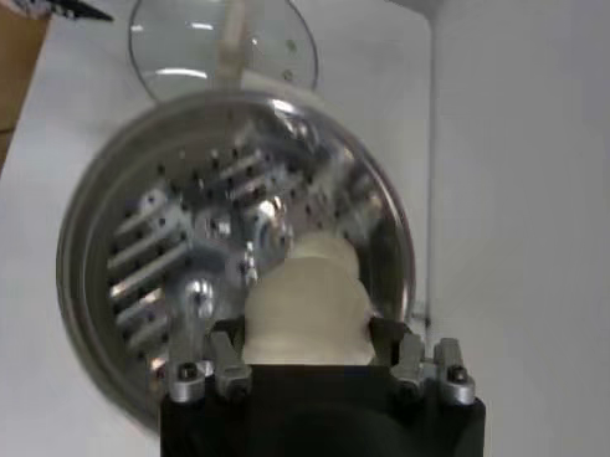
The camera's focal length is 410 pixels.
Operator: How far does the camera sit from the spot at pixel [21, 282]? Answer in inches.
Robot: 18.2 inches, roughly.
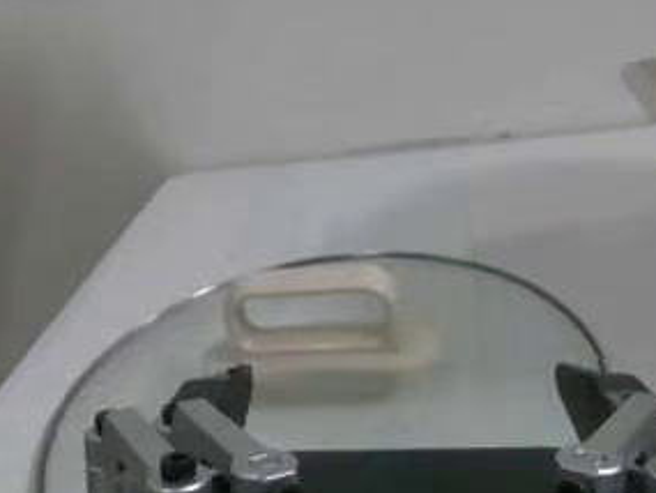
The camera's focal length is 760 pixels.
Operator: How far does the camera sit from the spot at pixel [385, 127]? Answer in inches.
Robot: 27.9 inches, roughly.
